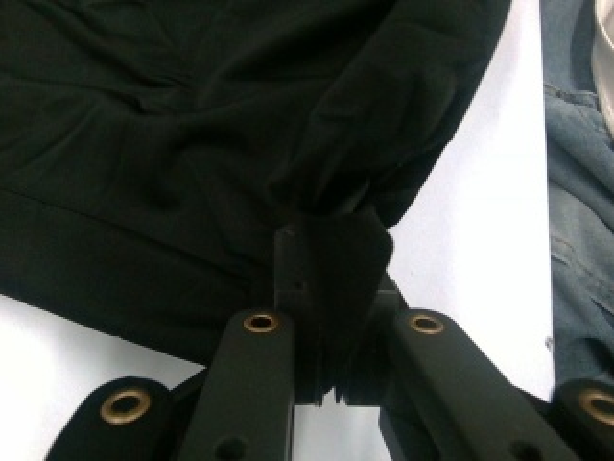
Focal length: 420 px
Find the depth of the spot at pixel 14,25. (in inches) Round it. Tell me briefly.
From the lens, the spot at pixel 14,25 is about 7 inches away.

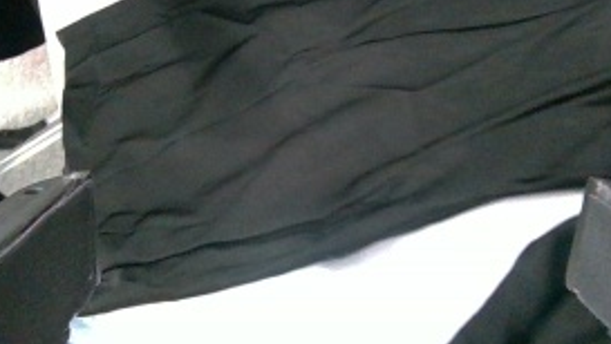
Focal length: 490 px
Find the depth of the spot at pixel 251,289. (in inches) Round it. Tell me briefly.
From the lens, the spot at pixel 251,289 is about 7 inches away.

